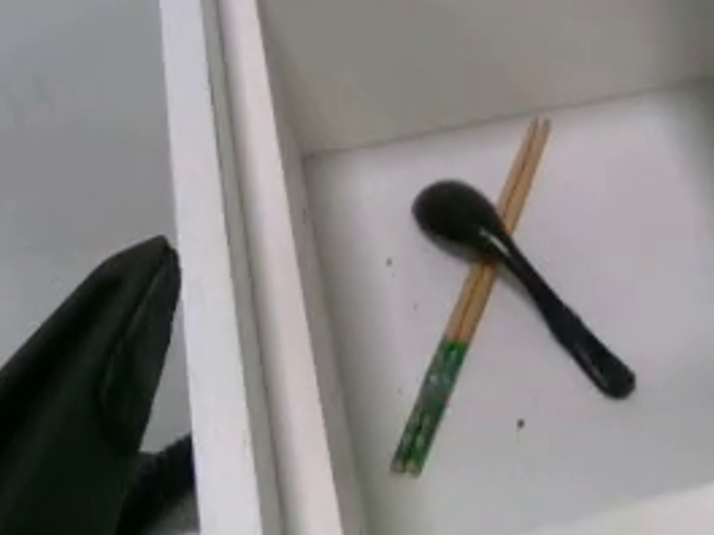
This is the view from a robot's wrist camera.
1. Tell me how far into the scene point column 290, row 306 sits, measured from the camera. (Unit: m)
0.319 m
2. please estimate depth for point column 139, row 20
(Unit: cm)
106.6 cm
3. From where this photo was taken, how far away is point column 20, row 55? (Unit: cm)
108.3 cm
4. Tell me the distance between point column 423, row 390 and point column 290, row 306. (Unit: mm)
134 mm
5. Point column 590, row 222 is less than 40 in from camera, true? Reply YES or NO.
YES
